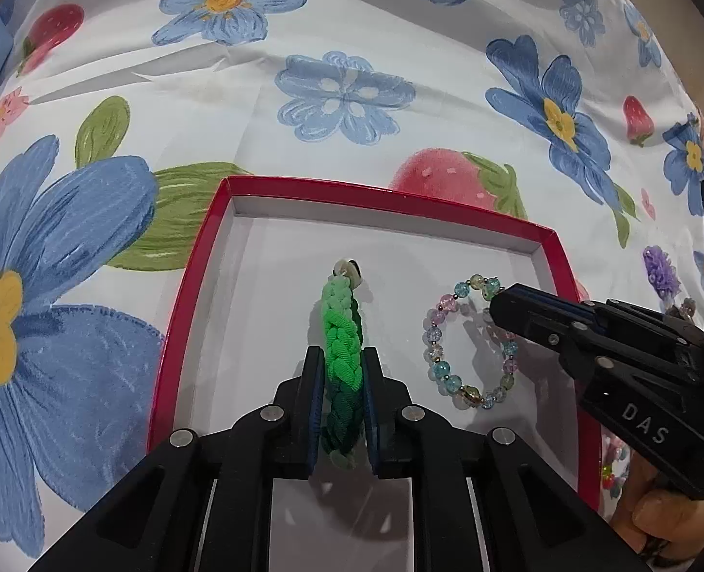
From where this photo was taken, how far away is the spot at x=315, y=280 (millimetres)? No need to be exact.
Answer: 145 mm or so.
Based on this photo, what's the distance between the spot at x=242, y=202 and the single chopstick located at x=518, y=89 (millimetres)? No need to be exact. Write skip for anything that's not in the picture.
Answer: skip
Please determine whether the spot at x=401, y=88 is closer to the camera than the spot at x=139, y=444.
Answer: Nope
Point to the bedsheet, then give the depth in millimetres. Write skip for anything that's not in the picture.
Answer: x=355, y=59, 204 mm
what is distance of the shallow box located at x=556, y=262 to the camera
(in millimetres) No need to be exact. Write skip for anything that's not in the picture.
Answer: It's about 164 mm away.
